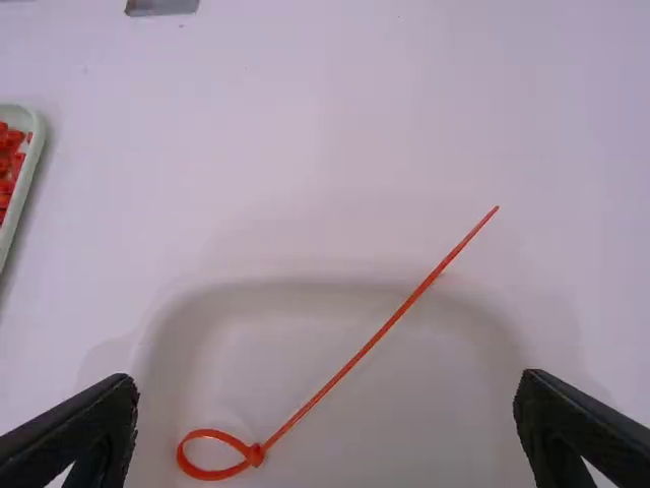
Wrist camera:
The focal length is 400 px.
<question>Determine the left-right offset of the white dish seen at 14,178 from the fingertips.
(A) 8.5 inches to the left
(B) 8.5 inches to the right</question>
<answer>(A) 8.5 inches to the left</answer>
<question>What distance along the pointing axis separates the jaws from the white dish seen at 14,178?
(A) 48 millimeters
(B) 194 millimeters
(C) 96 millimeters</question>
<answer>(B) 194 millimeters</answer>
